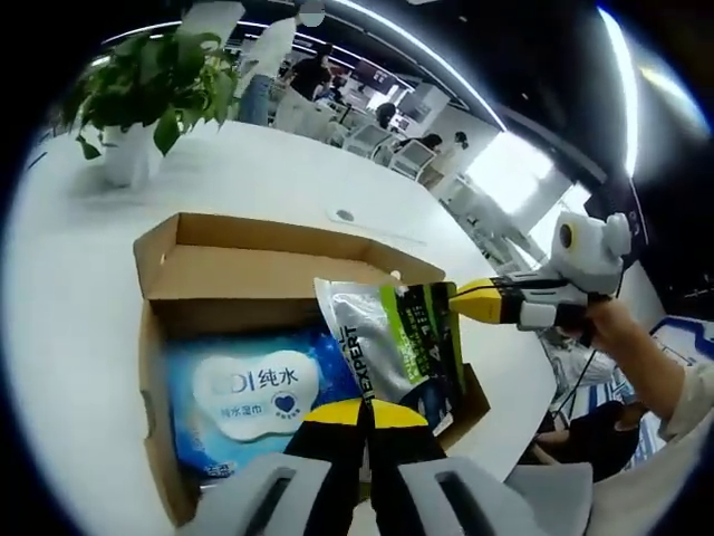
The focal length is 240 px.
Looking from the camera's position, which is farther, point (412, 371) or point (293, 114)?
point (293, 114)

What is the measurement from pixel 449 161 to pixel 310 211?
10.889ft

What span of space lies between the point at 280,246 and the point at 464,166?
527.9 centimetres

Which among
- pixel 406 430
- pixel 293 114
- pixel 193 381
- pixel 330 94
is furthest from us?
pixel 330 94

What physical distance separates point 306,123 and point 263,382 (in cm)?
290.3

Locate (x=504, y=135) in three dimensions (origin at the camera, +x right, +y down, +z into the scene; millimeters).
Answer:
(3011, -3397, 3683)

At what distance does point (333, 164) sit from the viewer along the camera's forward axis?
691 millimetres

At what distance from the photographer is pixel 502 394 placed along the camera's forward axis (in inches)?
14.94

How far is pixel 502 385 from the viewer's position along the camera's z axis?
39.9 cm

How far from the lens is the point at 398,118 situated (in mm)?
2834

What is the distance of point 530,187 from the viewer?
135.96 inches

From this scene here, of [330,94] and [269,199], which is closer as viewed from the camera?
[269,199]

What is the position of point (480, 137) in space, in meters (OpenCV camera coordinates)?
(2.522, -3.415, 4.018)

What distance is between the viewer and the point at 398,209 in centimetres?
69.6

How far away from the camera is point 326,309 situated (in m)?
0.12

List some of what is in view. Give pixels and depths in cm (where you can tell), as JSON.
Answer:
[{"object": "wide white table", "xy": [66, 292]}, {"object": "potted green plant", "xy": [145, 89]}, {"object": "open cardboard shoe box", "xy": [223, 251], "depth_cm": 23.9}]

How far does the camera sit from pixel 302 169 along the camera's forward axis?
0.56 m

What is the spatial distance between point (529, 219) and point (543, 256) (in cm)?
77.4
